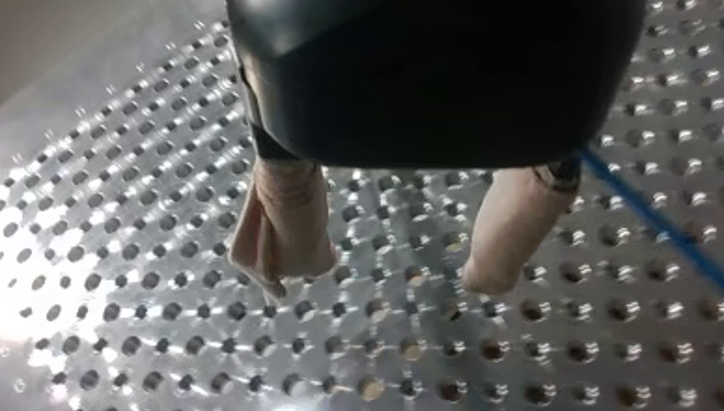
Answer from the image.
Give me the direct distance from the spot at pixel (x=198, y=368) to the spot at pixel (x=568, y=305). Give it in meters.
0.138 m
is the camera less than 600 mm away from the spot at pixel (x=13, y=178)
yes
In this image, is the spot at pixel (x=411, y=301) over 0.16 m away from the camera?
yes
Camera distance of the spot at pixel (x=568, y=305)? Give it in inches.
7.7 in
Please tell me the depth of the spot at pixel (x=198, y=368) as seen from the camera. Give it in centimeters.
21.6 cm
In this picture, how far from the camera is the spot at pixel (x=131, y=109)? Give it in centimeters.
30.4 cm
